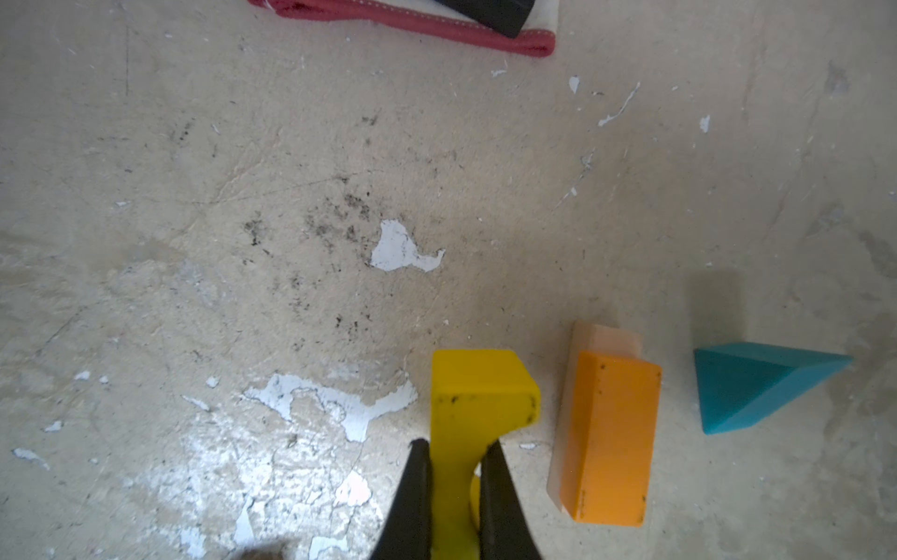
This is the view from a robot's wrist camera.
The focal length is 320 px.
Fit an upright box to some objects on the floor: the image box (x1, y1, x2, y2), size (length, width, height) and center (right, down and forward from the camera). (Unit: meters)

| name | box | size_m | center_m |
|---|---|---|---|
| orange rectangular block | [548, 322, 662, 526] | [0.067, 0.031, 0.032] | [0.061, 0.052, 0.132] |

